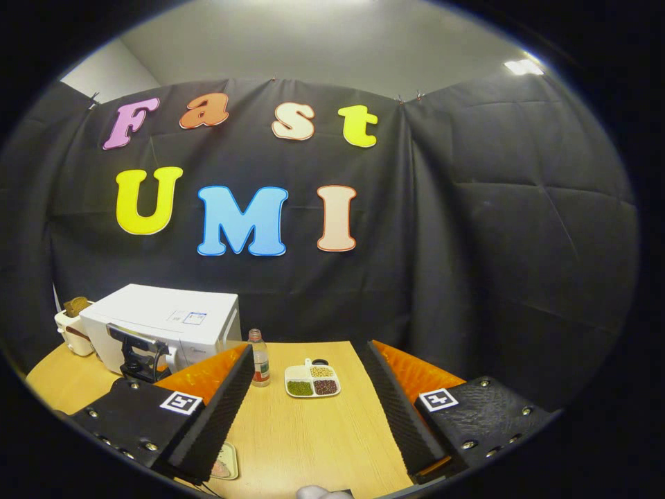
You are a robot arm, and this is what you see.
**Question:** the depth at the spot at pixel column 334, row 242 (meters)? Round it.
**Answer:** It's roughly 0.88 meters from the lens.

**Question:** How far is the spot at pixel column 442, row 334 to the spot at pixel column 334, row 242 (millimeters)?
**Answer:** It comes to 612 millimeters.

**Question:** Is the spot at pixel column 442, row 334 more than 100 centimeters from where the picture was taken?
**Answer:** no

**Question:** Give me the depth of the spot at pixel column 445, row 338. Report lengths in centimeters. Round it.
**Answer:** The depth is 74 centimeters.

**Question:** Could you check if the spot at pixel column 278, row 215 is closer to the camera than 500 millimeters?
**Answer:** no

